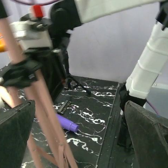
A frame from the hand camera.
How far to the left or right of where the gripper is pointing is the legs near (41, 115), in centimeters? 6.9 centimeters to the left
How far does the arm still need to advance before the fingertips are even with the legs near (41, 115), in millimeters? 47 millimeters
